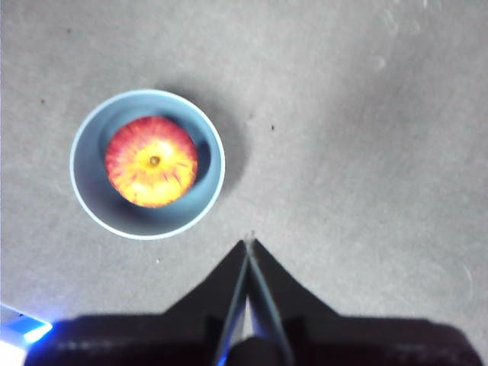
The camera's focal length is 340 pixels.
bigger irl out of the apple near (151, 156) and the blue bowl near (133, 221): the blue bowl
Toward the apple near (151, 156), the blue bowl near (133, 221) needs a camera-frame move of 2cm right, 5cm up and 2cm back.
